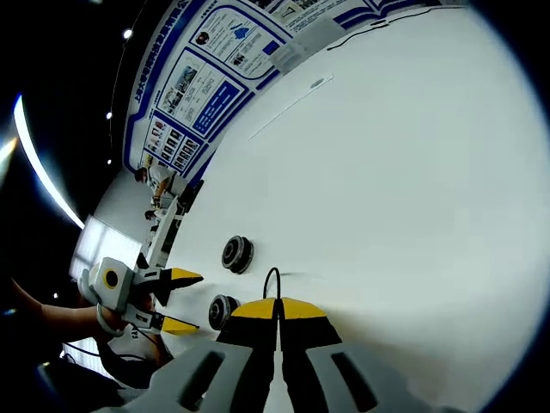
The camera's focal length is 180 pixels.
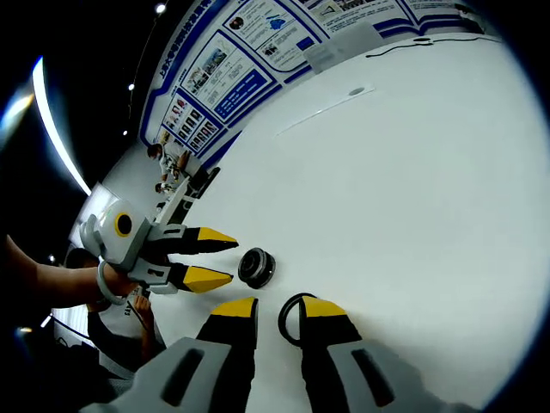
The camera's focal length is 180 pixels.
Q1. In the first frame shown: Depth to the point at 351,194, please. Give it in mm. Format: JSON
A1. {"estimate_mm": 140}

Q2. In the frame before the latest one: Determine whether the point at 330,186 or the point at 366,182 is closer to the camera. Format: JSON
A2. {"estimate": "point at 366,182"}

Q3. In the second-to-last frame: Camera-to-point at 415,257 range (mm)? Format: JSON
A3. {"estimate_mm": 80}

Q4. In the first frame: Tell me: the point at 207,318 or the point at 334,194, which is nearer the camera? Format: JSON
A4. {"estimate": "point at 334,194"}

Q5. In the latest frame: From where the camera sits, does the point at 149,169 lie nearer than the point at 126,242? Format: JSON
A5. {"estimate": false}

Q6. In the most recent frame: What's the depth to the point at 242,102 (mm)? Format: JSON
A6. {"estimate_mm": 2191}

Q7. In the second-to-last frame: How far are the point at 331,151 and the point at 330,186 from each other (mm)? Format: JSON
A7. {"estimate_mm": 50}

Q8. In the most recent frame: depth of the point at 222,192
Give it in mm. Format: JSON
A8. {"estimate_mm": 476}

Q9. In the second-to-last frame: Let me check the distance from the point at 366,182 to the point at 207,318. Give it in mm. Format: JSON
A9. {"estimate_mm": 248}

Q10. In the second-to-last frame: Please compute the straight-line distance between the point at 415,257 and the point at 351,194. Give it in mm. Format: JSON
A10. {"estimate_mm": 74}

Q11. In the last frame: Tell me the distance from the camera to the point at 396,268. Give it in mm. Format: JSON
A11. {"estimate_mm": 105}

